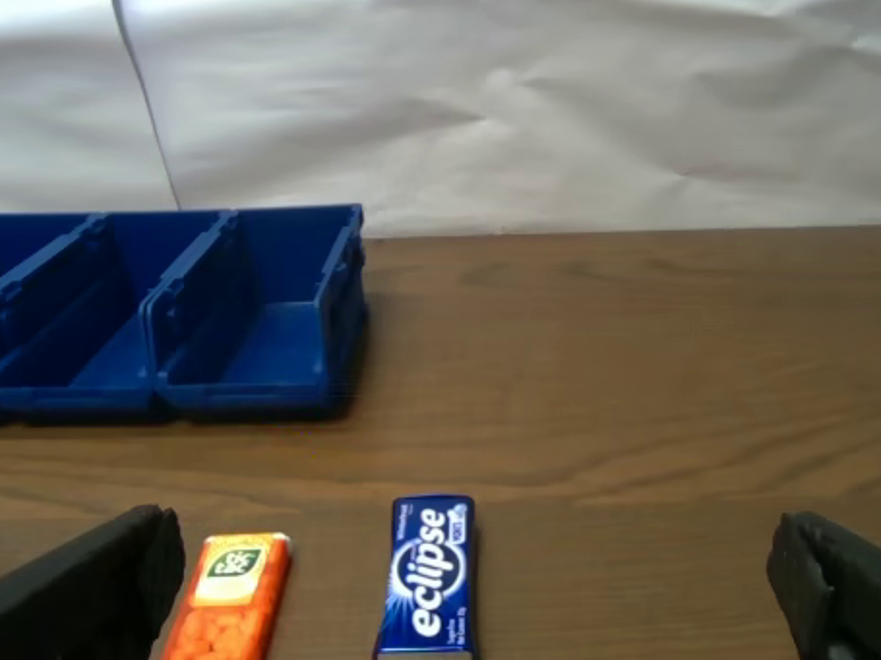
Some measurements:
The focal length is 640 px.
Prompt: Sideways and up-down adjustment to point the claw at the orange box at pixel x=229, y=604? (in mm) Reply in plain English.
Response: Depth aside, aligning with the orange box at pixel x=229, y=604 needs a move of 106 mm to the left and 152 mm down.

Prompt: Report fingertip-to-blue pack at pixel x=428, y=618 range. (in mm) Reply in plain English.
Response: The straight-line distance between the gripper tips and the blue pack at pixel x=428, y=618 is 169 mm.

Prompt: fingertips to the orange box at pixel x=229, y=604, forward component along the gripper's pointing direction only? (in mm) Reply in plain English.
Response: Ignoring sideways offset, the orange box at pixel x=229, y=604 is ahead of the fingertips along the gripper's pointing direction by 96 mm.

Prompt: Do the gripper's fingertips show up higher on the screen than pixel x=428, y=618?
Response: Yes.

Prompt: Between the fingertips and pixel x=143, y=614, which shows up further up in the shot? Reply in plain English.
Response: The fingertips are further up in the shot.

